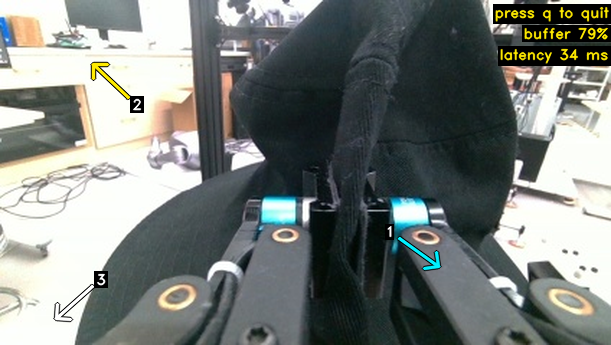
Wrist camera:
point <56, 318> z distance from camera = 1.1m
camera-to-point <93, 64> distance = 2.4m
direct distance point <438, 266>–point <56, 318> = 1.4m
